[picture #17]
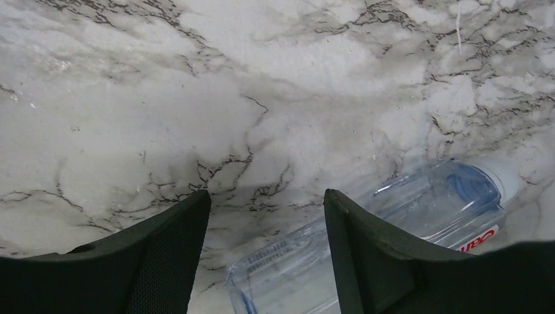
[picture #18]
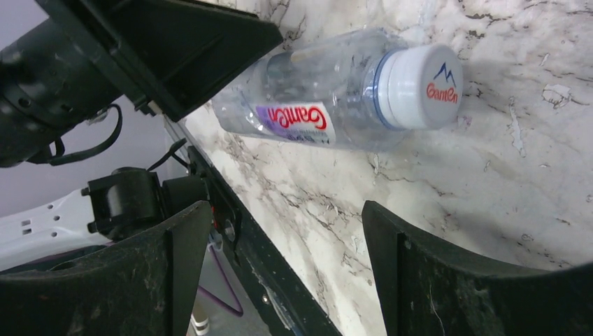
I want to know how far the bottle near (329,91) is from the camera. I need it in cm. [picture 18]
13.0
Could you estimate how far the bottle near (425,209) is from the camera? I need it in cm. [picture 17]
20.6
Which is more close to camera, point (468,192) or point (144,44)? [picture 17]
point (144,44)
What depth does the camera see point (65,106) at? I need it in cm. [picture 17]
12.9
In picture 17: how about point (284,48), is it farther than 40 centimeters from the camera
no
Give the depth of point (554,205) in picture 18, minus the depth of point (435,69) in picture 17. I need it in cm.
-7.3
